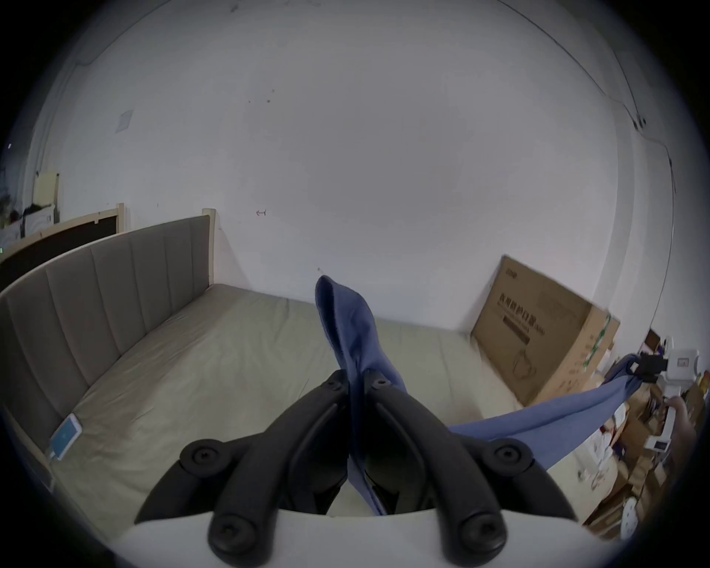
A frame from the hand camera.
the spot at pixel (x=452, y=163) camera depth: 0.809m
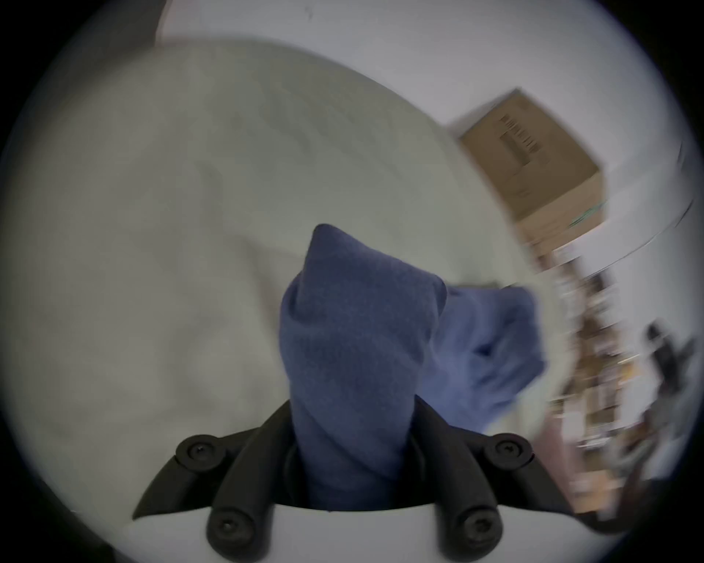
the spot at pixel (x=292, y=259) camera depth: 0.148m
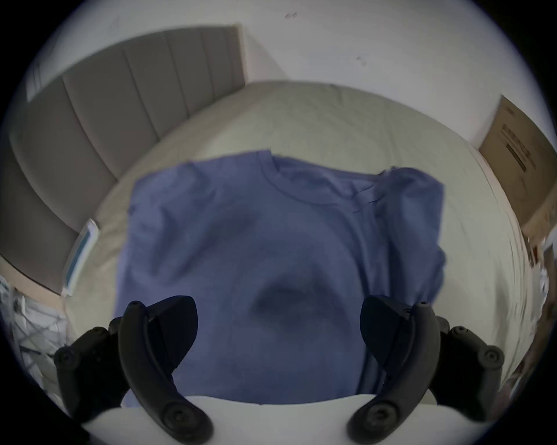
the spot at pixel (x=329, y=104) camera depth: 0.407m
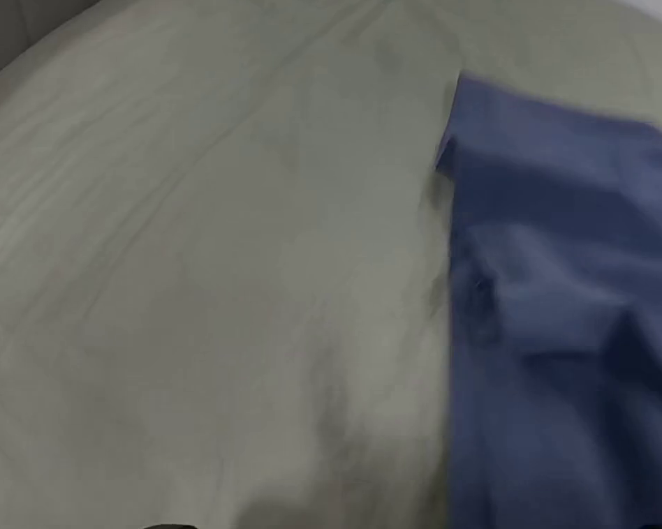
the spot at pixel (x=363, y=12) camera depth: 0.332m
